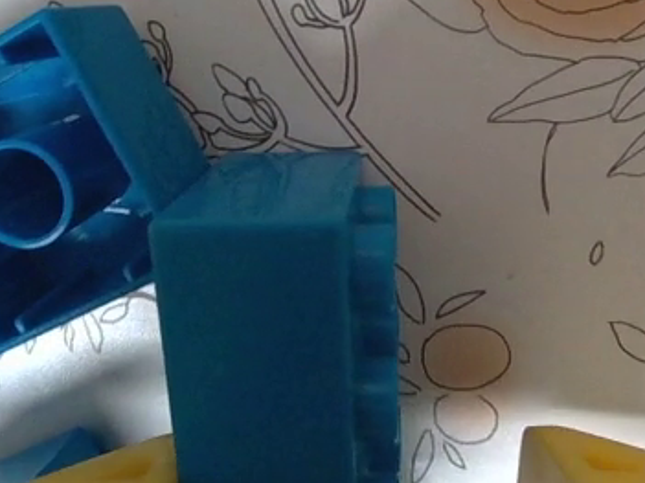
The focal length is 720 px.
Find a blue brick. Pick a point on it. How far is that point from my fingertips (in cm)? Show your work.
Where the fingertips would meet: pixel (367, 461), depth ≈ 9.3 cm
Blue brick: pixel (272, 254), depth ≈ 7.1 cm
Ahead = object depth − fingertip depth = 7.1 − 9.3 = -2.2 cm
Right of the fingertips ≈ -1.0 cm
Down from the fingertips ≈ -2.9 cm
Distance = √(ahead² + right² + down²) = √((-2.2)² + (-1.0)² + (-2.9)²) = 3.8 cm
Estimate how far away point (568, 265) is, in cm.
9.8
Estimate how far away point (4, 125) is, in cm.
9.7
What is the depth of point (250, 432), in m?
0.076
